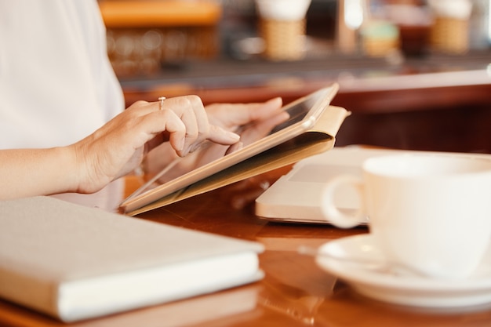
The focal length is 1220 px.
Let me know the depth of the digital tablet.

about 96.5 centimetres

